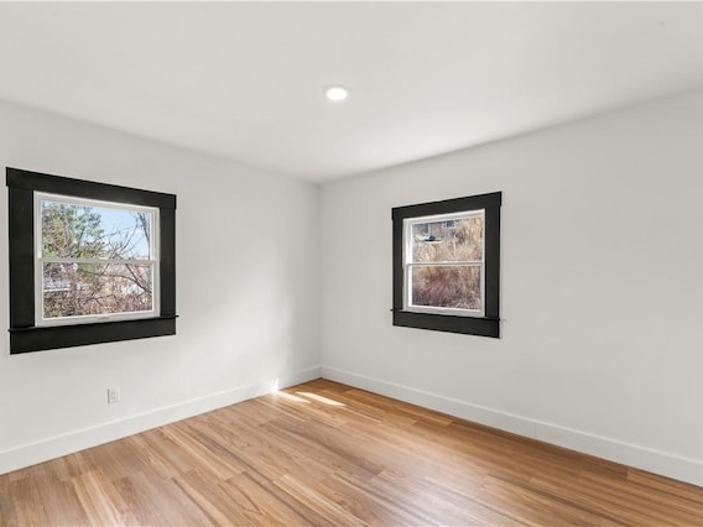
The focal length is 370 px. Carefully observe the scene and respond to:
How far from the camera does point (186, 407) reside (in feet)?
11.2

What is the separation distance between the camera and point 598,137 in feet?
9.20

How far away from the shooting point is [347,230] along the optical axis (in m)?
4.51

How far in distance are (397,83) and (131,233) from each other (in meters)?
2.48

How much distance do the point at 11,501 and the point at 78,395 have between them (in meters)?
0.75

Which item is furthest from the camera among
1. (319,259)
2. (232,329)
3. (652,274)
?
(319,259)

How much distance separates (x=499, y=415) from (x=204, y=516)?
2414 mm

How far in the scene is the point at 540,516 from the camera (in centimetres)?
212

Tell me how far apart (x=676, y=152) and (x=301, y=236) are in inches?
136

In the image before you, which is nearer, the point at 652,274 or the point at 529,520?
the point at 529,520

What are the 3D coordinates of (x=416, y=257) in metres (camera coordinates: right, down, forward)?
(0.68, -0.06, 3.99)

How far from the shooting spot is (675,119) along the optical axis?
254cm

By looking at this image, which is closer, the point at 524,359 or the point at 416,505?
the point at 416,505

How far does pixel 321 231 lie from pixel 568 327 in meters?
2.93

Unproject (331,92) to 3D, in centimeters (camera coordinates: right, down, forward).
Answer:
(-13, -109, 239)

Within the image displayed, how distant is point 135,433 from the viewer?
120 inches

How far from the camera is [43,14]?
65.1 inches

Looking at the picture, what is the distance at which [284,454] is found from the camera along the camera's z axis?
2.77m

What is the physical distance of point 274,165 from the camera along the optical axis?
3963 mm

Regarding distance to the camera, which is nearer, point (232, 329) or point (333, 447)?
point (333, 447)

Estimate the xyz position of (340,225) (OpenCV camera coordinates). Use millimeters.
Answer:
(-135, -461, 4572)

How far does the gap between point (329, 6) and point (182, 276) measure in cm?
262

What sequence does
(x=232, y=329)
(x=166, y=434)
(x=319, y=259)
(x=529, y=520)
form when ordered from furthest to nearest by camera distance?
(x=319, y=259), (x=232, y=329), (x=166, y=434), (x=529, y=520)
